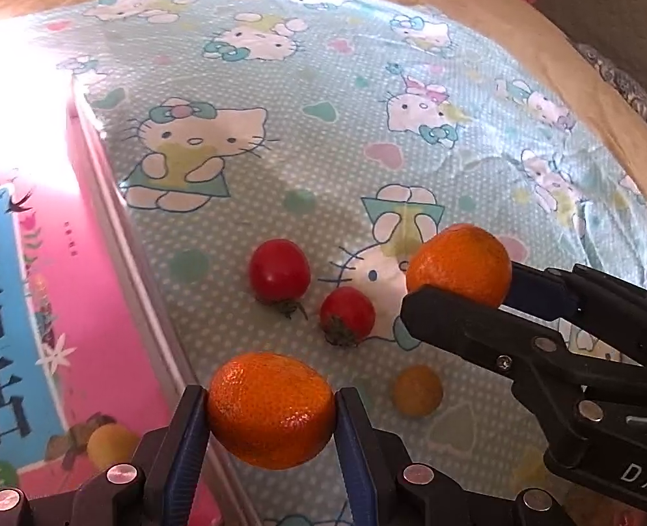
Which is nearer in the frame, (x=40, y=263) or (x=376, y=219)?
(x=40, y=263)

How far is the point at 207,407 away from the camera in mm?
104

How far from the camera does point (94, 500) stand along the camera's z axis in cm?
5.8

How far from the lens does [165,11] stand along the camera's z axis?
353mm

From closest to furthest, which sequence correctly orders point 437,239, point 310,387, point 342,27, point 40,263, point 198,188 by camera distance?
1. point 310,387
2. point 437,239
3. point 40,263
4. point 198,188
5. point 342,27

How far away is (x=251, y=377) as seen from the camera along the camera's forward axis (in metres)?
0.106

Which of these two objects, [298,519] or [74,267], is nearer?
[298,519]

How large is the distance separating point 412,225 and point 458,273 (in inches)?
5.51

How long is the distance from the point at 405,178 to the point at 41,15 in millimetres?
434

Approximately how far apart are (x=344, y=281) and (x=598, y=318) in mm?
137

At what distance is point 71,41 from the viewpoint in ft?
0.963

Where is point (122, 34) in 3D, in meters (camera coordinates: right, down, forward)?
(-0.188, -0.232, 0.314)

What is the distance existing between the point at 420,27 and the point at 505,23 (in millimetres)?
407

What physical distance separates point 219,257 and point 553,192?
33.0cm

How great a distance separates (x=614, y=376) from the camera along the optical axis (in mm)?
87

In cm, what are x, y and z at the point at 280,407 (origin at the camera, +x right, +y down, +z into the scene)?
(-1.1, 3.8, 10.2)

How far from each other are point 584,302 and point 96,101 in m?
0.330

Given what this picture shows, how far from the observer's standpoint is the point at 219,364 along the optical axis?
0.181 meters

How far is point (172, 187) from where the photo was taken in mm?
227

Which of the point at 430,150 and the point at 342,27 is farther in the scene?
the point at 342,27

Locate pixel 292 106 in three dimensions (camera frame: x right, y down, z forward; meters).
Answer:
(-0.022, -0.124, 0.300)

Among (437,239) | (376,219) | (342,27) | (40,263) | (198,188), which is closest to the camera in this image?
(437,239)

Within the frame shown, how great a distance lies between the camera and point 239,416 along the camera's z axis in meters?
0.100
